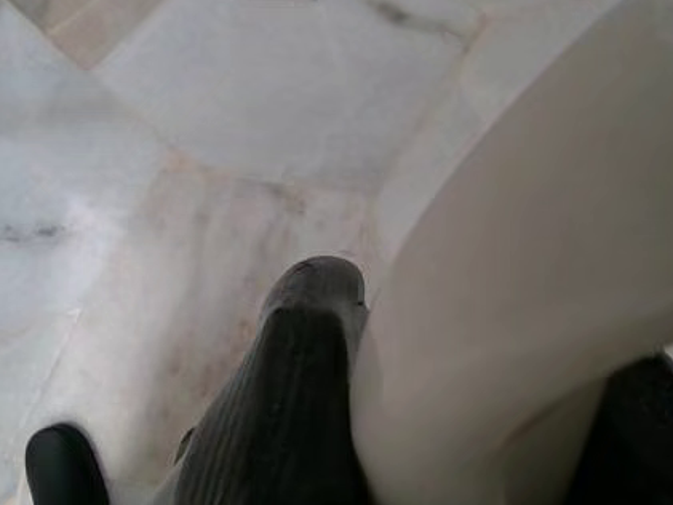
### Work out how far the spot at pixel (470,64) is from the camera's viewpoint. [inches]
26.9 inches

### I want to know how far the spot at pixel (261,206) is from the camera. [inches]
26.8 inches

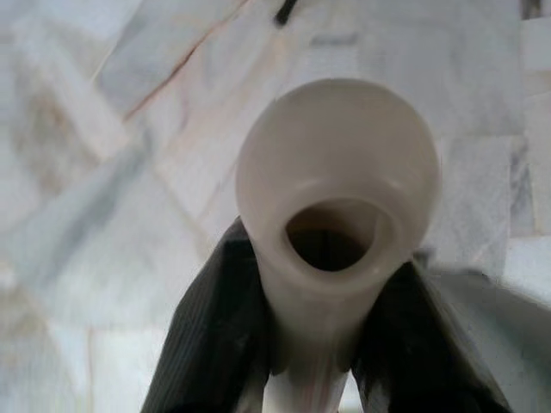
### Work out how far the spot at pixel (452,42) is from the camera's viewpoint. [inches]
30.7 inches

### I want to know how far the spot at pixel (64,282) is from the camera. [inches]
25.3 inches

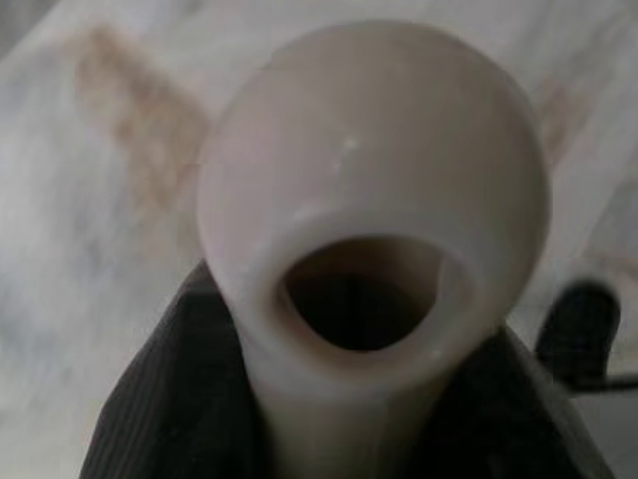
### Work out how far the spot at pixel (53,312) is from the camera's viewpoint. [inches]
23.4 inches

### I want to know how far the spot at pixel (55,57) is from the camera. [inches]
23.4 inches

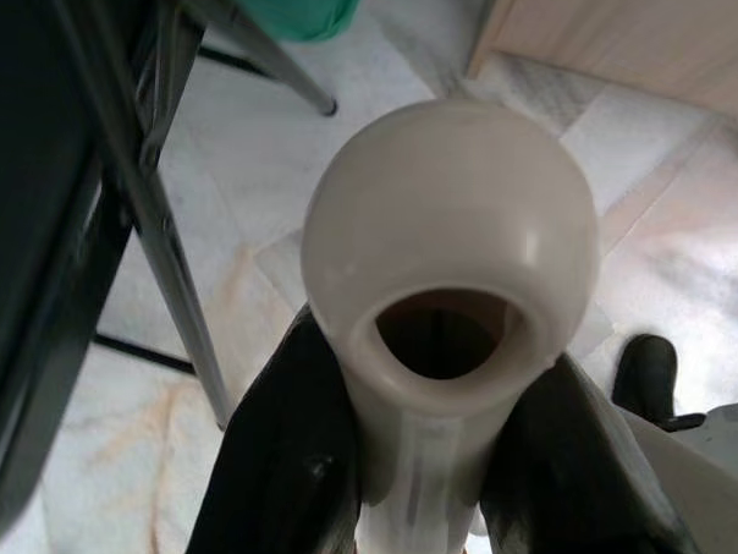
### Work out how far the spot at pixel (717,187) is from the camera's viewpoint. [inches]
26.0 inches

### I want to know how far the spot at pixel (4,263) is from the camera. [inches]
9.7 inches

